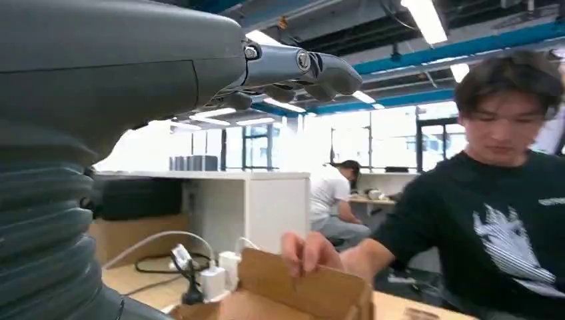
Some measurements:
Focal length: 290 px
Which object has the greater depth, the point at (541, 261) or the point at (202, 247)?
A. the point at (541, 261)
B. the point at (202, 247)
B.
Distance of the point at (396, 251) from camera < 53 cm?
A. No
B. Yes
A.
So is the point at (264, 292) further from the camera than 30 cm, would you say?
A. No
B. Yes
B.
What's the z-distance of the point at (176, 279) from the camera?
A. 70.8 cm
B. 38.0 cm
A.
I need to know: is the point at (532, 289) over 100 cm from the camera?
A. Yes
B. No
B.
